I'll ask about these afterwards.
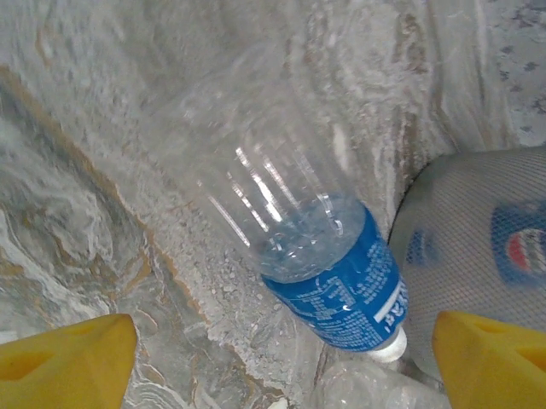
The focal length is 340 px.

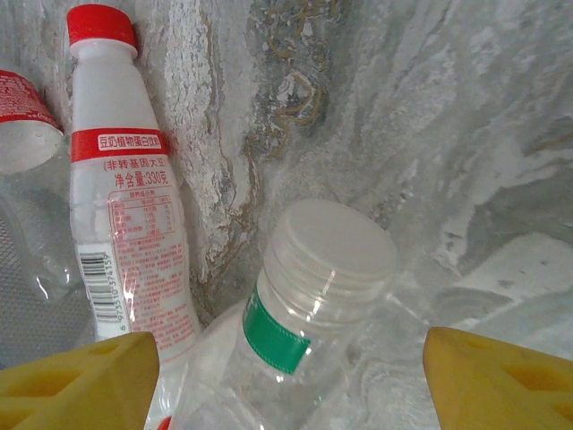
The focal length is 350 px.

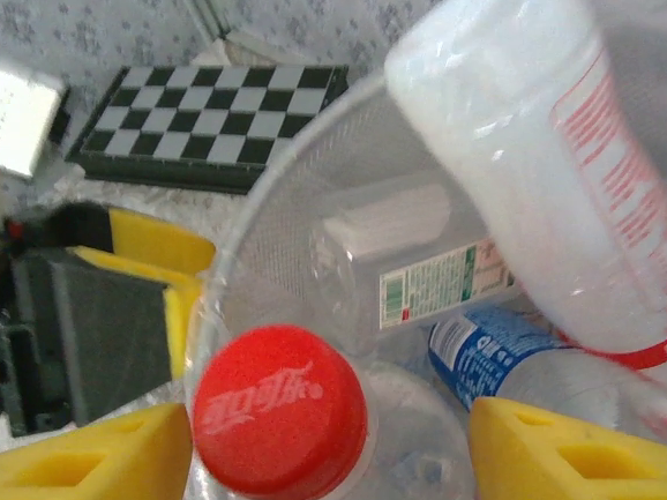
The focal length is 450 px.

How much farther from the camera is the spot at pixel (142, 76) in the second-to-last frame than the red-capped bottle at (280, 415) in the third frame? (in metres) 0.120 meters.
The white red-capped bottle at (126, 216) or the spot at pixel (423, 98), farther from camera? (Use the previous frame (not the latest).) The white red-capped bottle at (126, 216).
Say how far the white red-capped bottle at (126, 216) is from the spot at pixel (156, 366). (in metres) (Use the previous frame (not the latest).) 0.087 meters.
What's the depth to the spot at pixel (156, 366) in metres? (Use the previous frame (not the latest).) 0.094 meters.
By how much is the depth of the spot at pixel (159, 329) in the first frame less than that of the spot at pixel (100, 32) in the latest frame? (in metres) 0.471 meters.
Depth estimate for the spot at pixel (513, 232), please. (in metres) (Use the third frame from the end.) 0.204 meters.
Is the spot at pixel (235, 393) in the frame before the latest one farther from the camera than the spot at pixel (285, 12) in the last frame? No.
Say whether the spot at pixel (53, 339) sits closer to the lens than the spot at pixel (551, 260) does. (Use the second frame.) No.
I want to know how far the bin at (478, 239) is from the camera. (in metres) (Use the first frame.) 0.218 meters.
